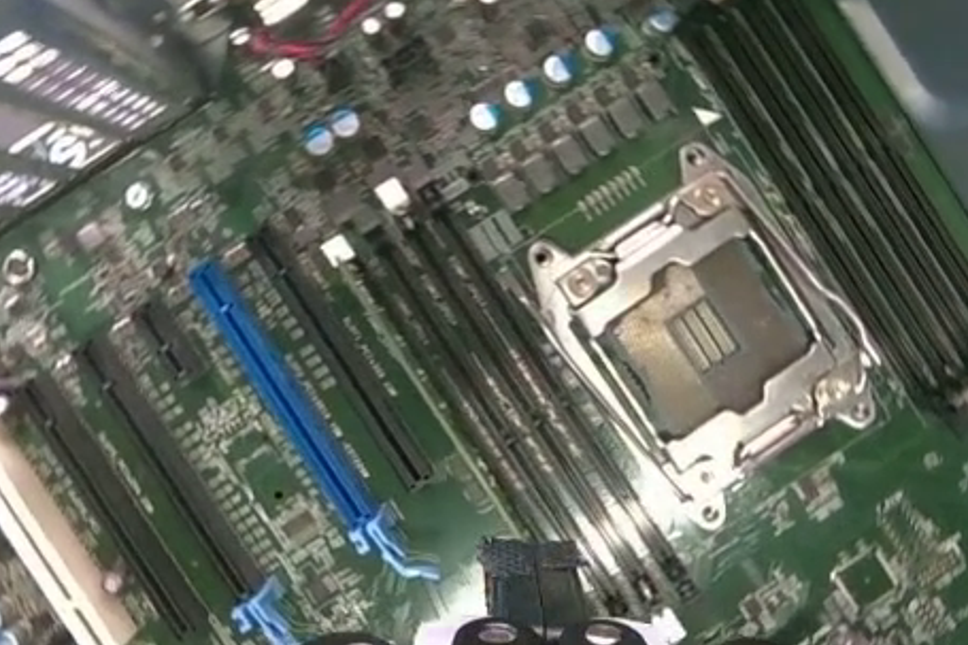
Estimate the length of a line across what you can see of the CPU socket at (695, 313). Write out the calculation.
True span ≈ 8.3 cm
Edge pixels: (630, 222), (788, 444)
Span in pixels = √((788 - 630)² + (444 - 222)²) = 272 px
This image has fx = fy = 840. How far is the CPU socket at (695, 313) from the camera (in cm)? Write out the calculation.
Distance = focal length · true span / span in pixels = 840 · 8.3 / 272 = 25.6 cm
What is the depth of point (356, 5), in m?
0.257
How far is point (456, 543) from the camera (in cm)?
25.7
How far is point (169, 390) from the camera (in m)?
0.256
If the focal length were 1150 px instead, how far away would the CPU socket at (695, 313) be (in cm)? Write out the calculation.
Distance = focal length · true span / span in pixels = 1150 · 8.3 / 272 = 35.1 cm
